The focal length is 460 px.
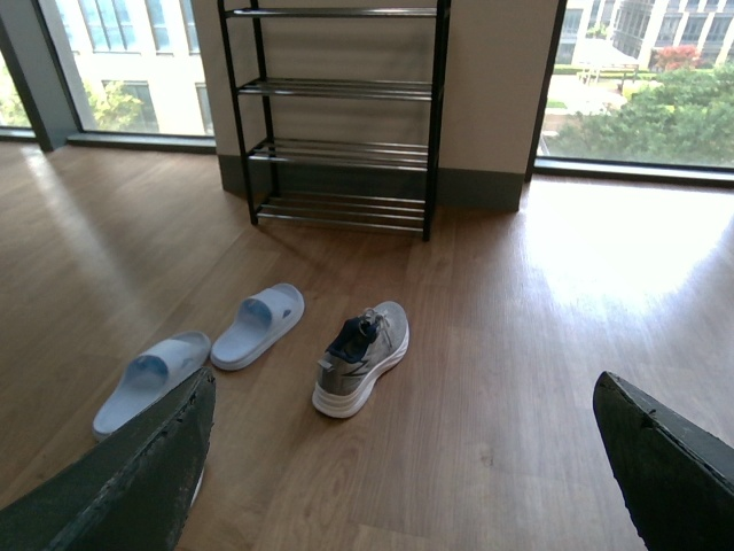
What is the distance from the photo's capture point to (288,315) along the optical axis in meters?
0.892

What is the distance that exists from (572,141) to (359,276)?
47.29 inches

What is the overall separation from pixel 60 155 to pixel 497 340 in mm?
1895

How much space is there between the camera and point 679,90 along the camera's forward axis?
5.280 ft

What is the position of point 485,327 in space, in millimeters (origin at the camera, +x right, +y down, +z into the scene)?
(233, 92, 901)

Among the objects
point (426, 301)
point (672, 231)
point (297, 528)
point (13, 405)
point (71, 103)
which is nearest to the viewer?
point (297, 528)

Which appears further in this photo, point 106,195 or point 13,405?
point 106,195

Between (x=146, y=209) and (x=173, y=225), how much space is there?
16.8cm

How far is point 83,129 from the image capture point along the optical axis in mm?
2048

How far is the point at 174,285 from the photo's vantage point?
104.7cm

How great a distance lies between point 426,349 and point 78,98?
2.034 meters

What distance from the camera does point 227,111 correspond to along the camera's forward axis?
4.635 ft

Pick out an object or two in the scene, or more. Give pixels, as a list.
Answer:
- black rack (345, 115)

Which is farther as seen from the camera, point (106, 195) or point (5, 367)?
point (106, 195)

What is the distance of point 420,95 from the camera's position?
1.163 m

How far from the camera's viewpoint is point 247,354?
81.8 cm

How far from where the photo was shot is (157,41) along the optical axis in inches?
74.64

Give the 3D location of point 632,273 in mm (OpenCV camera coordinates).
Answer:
(625, -17, 1069)
